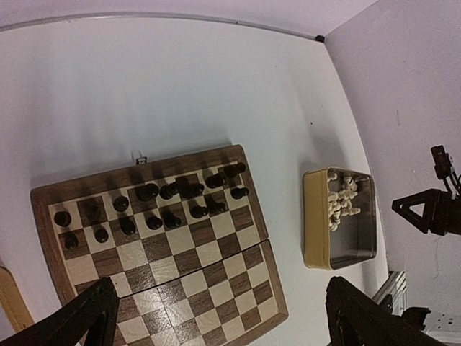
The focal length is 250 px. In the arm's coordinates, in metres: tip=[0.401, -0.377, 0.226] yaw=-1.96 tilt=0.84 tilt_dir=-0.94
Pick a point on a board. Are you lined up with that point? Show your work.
Board: at (142, 261)
Spot straight below the gripper: (136, 251)
Error right in the picture: about 0.008 m
Error up in the picture: about -0.011 m
Picture right, in the arm's axes = (cos(yaw), sin(yaw)) = (cos(-1.96), sin(-1.96)) = (-0.379, -0.925)
Picture up, in the arm's axes = (-sin(yaw), cos(yaw)) = (0.925, -0.379)
Move = error right * picture right + error up * picture up = 0.008 * (-0.379, -0.925) + (-0.011) * (0.925, -0.379) = (-0.013, -0.003) m
Goal = tip + move = (0.401, -0.377) + (-0.013, -0.003) = (0.388, -0.380) m
Length of the move = sqrt((-0.013)^2 + (-0.003)^2) = 0.013 m
Lined up (within 0.02 m)? 0.013 < 0.02, so yes
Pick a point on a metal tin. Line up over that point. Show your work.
Metal tin: at (327, 251)
Spot straight below the gripper: (136, 251)
Error right in the picture: about 0.287 m
Error up in the picture: about -0.014 m
Picture right, in the arm's axes = (cos(yaw), sin(yaw)) = (cos(-1.96), sin(-1.96)) = (-0.379, -0.925)
Picture up, in the arm's axes = (-sin(yaw), cos(yaw)) = (0.925, -0.379)
Move = error right * picture right + error up * picture up = 0.287 * (-0.379, -0.925) + (-0.014) * (0.925, -0.379) = (-0.122, -0.260) m
Goal = tip + move = (0.401, -0.377) + (-0.122, -0.260) = (0.279, -0.637) m
Length of the move = sqrt((-0.122)^2 + (-0.260)^2) = 0.287 m
Already lined up (within 0.02 m)? 0.287 >= 0.02, so no
